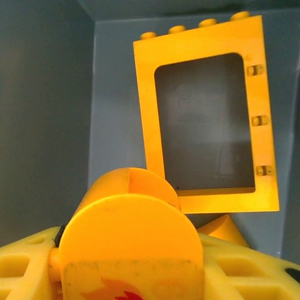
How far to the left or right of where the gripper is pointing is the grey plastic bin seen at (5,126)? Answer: left: 47 millimetres
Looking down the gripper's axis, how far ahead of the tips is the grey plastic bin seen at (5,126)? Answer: approximately 22 millimetres
